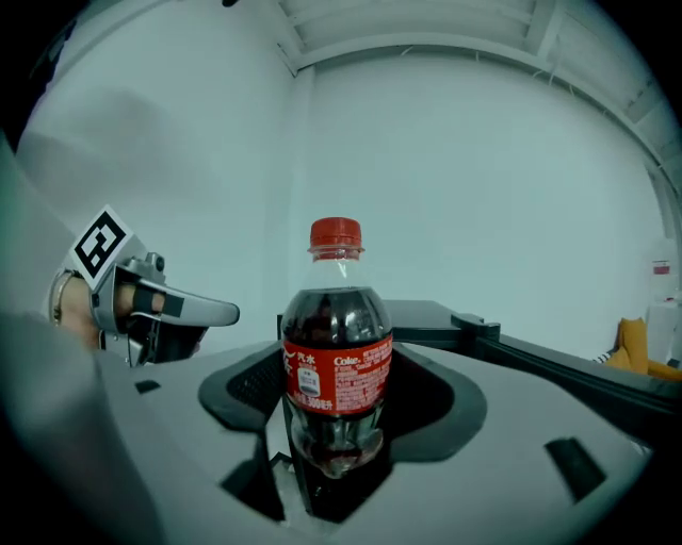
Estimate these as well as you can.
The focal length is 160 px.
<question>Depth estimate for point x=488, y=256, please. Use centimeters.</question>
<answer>47.1</answer>
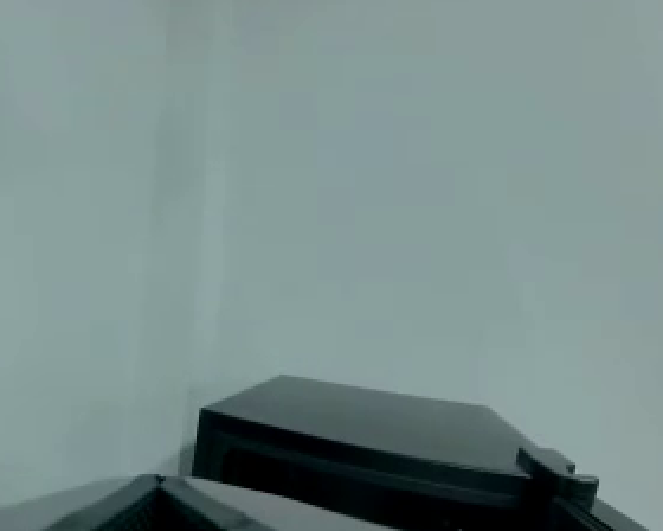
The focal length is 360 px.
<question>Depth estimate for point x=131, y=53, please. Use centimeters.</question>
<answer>67.6</answer>
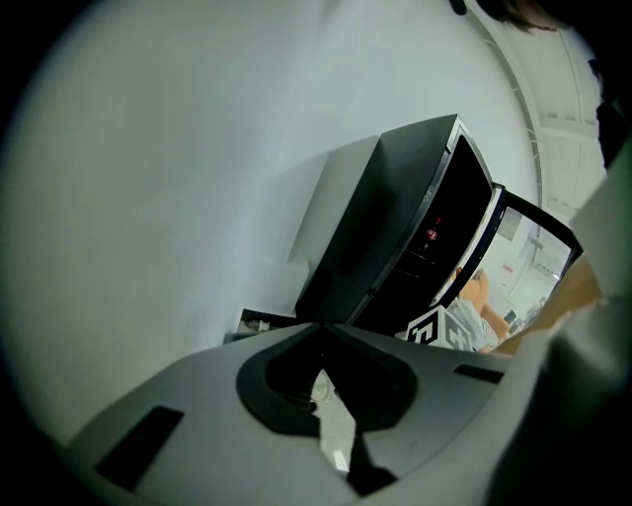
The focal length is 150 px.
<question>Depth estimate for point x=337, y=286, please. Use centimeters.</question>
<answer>53.6</answer>
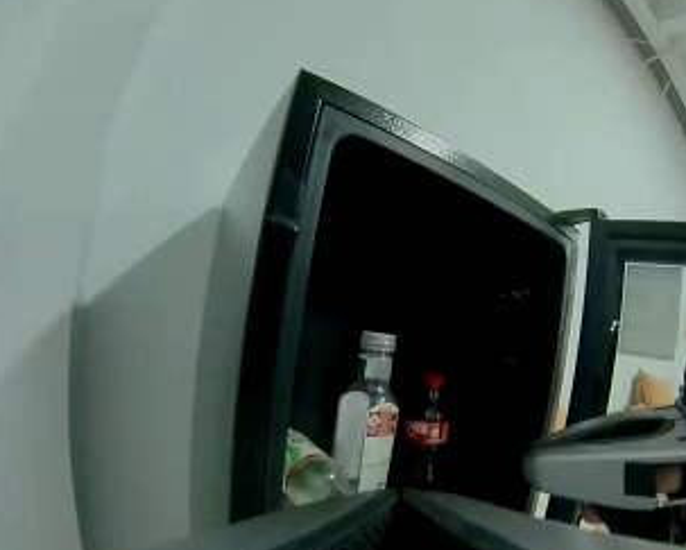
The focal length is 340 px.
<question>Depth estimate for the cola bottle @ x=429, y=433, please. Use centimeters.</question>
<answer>39.7</answer>
